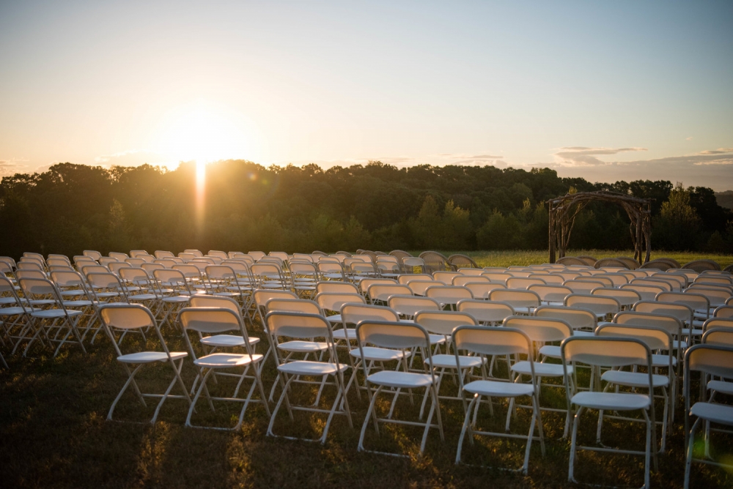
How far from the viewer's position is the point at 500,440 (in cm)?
401

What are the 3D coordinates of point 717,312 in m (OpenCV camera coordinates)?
(2.99, 0.58, 4.73)

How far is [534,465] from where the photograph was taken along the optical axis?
3531 millimetres

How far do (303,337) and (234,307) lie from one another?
848mm

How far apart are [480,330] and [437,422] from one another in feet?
3.30

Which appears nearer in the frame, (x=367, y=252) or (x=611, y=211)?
(x=367, y=252)

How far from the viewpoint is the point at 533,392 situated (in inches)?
141

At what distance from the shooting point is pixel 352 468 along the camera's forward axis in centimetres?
347

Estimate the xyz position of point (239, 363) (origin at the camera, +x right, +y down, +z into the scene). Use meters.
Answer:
(-0.98, 0.91, 4.26)

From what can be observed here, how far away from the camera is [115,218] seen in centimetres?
3014

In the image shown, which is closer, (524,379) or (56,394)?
(56,394)

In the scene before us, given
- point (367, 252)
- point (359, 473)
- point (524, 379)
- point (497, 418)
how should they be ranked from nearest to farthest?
point (359, 473) < point (497, 418) < point (524, 379) < point (367, 252)

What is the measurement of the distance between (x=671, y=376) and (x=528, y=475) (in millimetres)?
1357

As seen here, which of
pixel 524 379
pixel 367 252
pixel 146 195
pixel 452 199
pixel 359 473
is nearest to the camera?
pixel 359 473

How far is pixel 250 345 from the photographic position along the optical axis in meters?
4.35

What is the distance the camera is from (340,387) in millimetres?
4199

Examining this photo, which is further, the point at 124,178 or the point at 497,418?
the point at 124,178

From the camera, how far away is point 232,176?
47.6m

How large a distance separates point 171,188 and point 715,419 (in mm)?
42284

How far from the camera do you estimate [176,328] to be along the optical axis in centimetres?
801

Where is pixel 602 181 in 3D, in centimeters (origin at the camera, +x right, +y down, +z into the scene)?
(2270, -611, 5350)

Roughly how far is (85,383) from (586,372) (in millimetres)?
5139

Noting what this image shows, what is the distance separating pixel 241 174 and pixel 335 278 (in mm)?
39523
